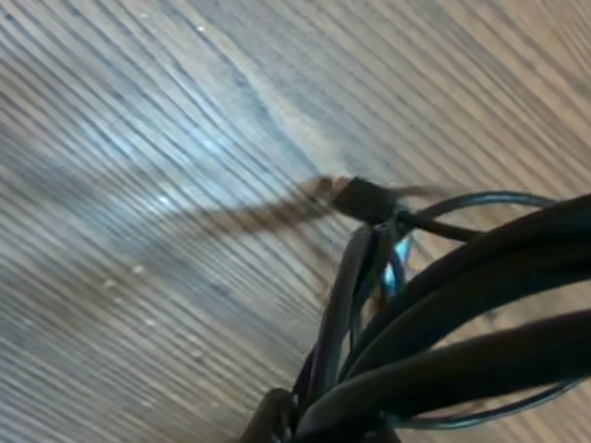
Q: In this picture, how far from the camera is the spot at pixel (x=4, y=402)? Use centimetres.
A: Seen from the camera, the spot at pixel (x=4, y=402) lies at a depth of 19.3 cm.
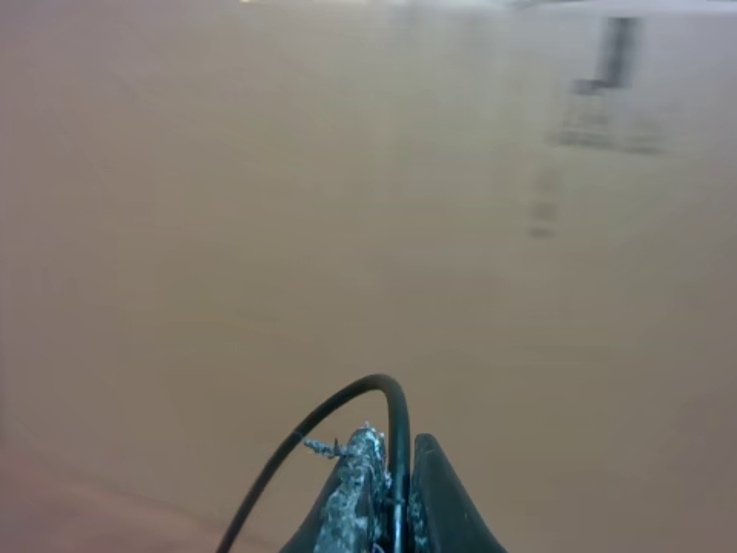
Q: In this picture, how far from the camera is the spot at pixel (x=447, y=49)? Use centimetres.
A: Seen from the camera, the spot at pixel (x=447, y=49) lies at a depth of 53.1 cm.
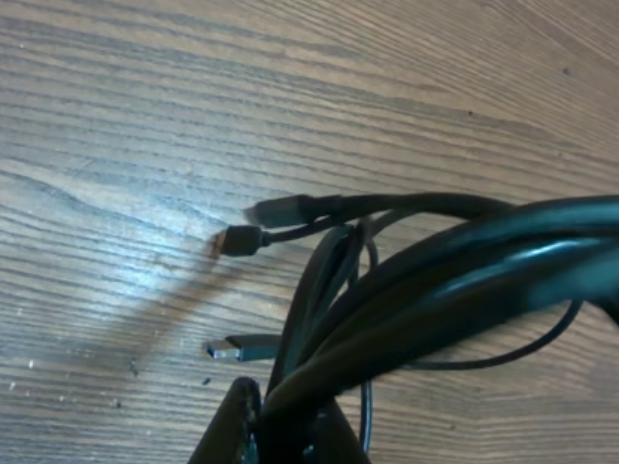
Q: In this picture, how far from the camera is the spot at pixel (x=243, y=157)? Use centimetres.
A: Seen from the camera, the spot at pixel (x=243, y=157) lies at a depth of 25.8 cm.
